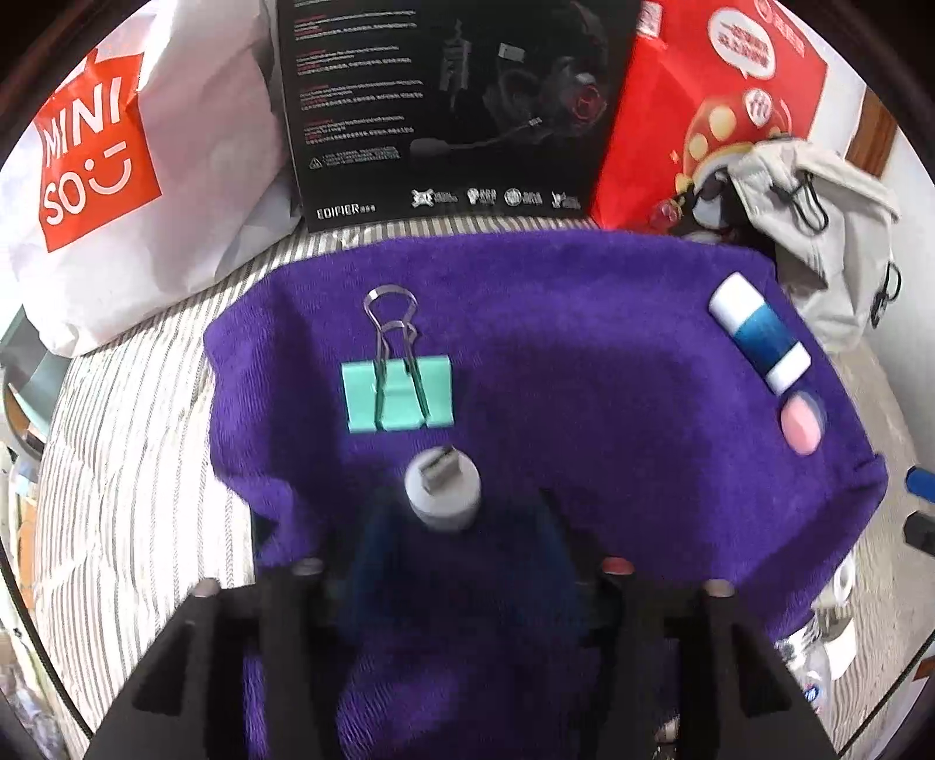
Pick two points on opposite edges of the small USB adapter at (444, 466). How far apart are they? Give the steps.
Physical size: about 1.4 cm
Endpoints: (422, 484), (459, 455)
Apparent size = sqrt((459 - 422)^2 + (484 - 455)^2) = 47 px
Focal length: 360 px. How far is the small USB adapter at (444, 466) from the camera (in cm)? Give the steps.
Depth = focal length * physical size / apparent size = 360 * 1.4 / 47 = 10.7 cm
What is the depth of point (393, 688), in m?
0.09
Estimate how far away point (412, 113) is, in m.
0.15
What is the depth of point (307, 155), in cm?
16.3
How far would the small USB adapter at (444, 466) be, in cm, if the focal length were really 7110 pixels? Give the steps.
Depth = focal length * physical size / apparent size = 7110 * 1.4 / 47 = 211.8 cm
